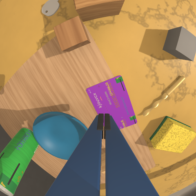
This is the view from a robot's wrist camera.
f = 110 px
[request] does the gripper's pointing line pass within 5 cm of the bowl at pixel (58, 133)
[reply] no
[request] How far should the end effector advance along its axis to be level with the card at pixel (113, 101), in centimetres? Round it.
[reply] Roughly 5 cm ahead of the tips.
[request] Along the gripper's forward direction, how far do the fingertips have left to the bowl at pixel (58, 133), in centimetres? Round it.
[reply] Around 5 cm forward.
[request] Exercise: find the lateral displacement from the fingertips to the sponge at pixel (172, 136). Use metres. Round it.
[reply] About 0.12 m right.
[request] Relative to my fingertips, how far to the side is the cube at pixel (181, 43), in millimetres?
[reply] Estimate: 94 mm right.
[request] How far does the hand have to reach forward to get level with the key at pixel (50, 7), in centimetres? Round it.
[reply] 4 cm in the pointing direction.
